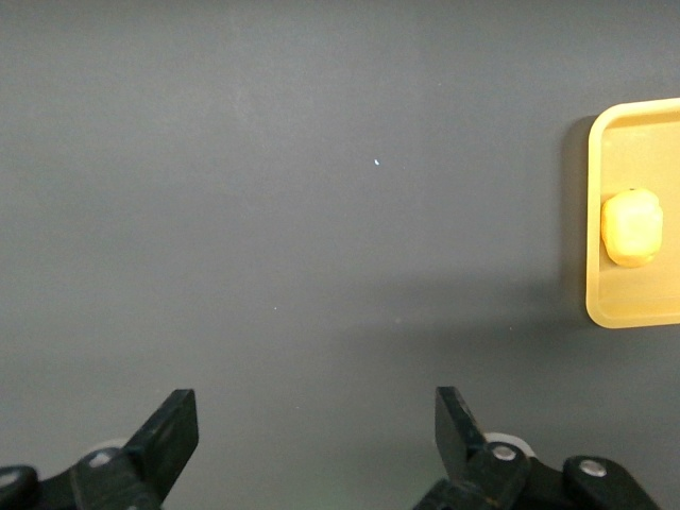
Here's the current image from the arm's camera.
[request] How far back from the lens is the spot at pixel [202, 373]?
[reply] 55.2 cm.
[request] What's the camera's distance to the spot at pixel [628, 108]?
[reply] 45.3 cm.
[request] Estimate the real-world distance between the spot at pixel [521, 187] and the tape @ [486, 337].
[reply] I don't see the tape anywhere in the frame.
